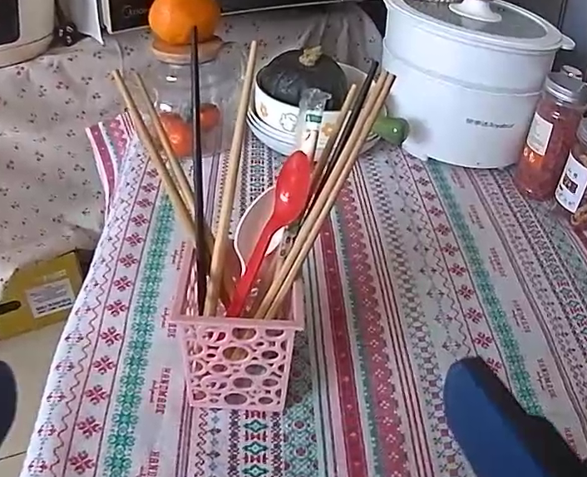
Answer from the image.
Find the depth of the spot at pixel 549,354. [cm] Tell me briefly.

Maybe 40.1 centimetres.

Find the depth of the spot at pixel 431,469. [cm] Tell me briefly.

Maybe 32.0 centimetres.

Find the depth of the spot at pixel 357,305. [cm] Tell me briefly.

Maybe 43.5 centimetres.

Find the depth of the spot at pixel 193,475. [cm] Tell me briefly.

Maybe 30.5 centimetres.

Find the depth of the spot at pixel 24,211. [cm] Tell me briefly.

Maybe 68.8 centimetres.

